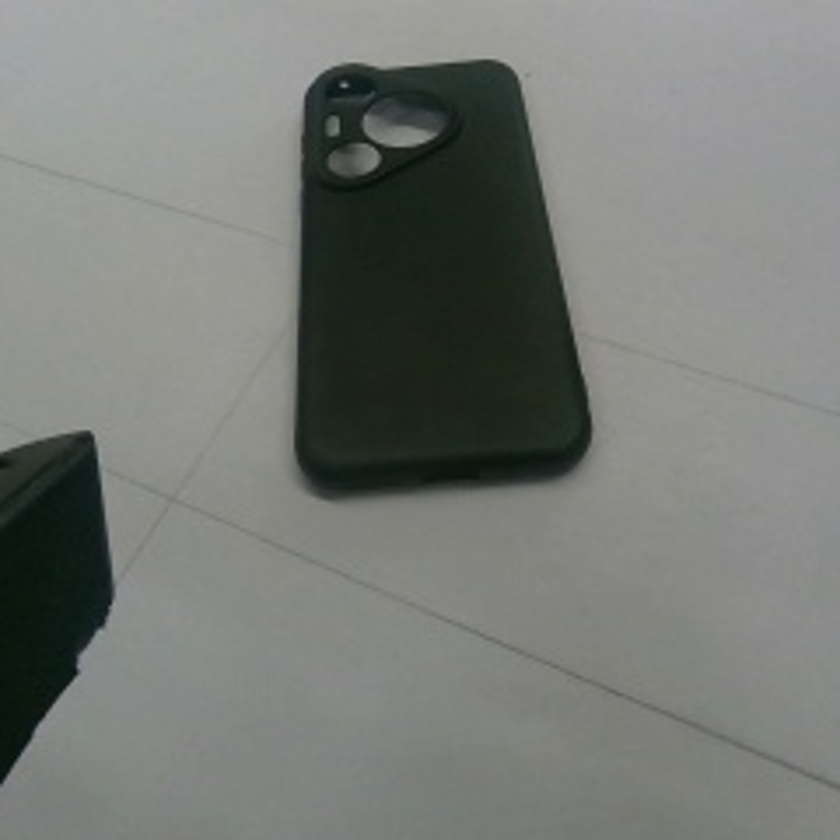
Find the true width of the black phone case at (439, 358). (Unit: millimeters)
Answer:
I'd put it at 76 mm.
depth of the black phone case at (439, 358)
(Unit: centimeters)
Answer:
Its depth is about 21.2 cm.
